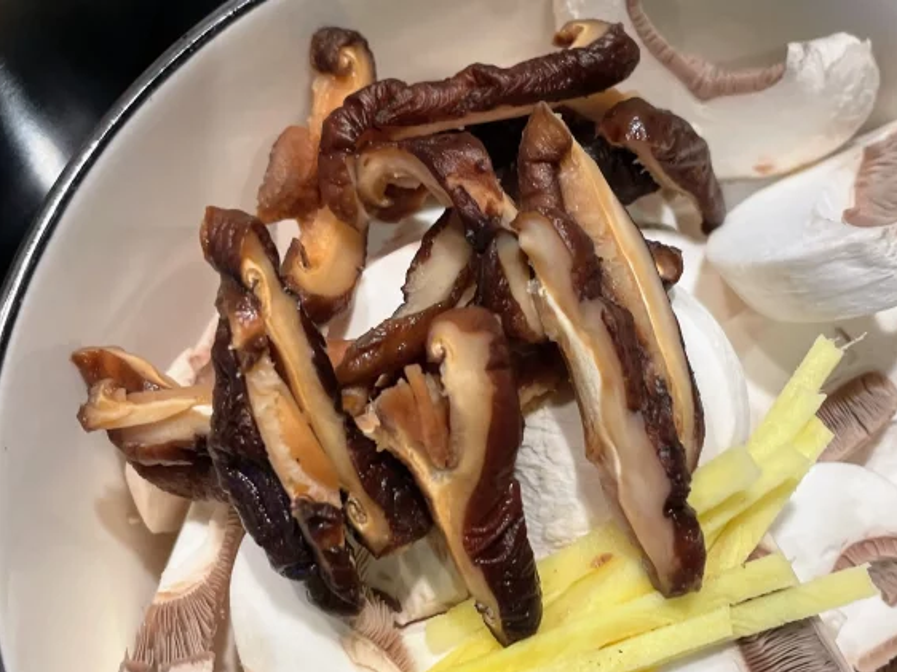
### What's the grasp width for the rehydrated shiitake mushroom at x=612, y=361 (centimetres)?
1.4 cm.

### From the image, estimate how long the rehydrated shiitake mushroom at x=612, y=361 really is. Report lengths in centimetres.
6.2 cm.

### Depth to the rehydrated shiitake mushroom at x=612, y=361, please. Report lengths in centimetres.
18.6 cm.

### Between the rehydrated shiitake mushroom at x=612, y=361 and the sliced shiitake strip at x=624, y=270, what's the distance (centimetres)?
1.6 cm.

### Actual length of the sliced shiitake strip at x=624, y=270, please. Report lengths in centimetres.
5.1 cm.

